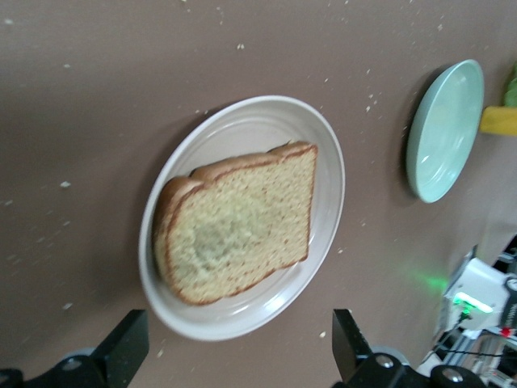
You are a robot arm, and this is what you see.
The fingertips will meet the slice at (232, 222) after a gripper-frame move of 0 in to the left, 1 in up and 3 in forward.
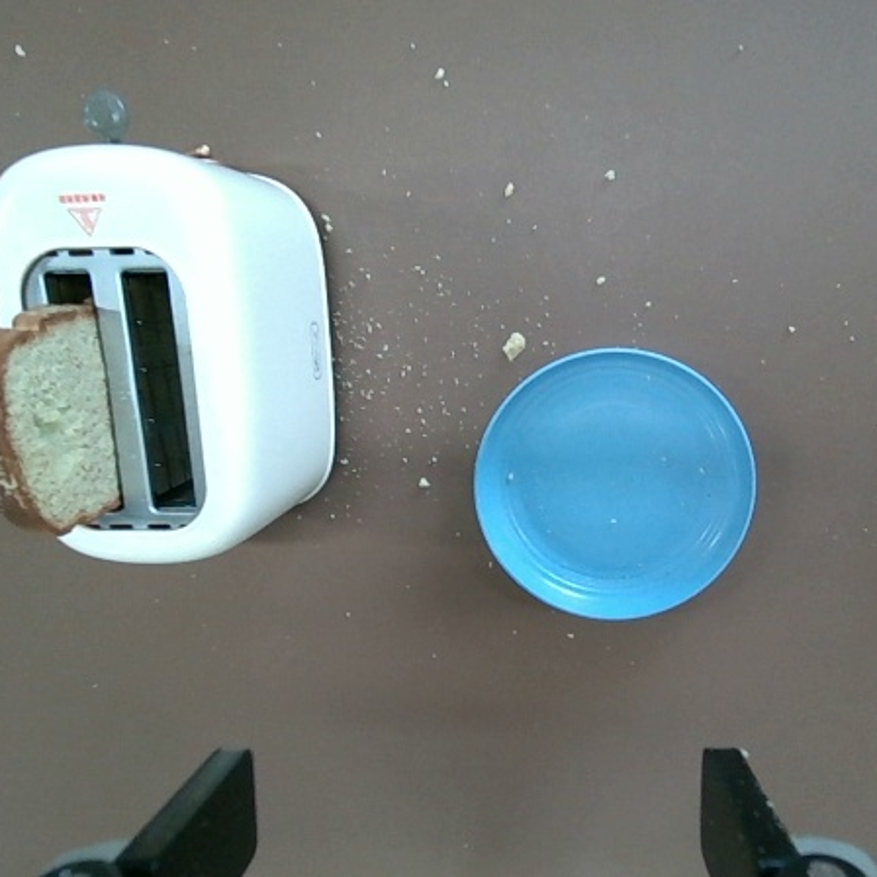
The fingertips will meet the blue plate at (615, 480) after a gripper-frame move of 3 in to the right, 1 in up and 15 in forward.
